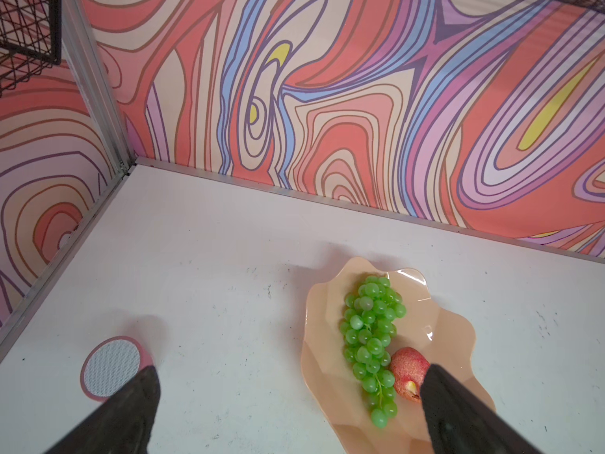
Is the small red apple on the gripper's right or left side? right
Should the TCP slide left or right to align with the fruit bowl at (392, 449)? right
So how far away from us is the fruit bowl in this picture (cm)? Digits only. 30.2
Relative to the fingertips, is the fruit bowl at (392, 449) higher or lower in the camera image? lower
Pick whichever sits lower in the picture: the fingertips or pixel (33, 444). pixel (33, 444)
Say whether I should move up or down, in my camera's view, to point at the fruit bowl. down
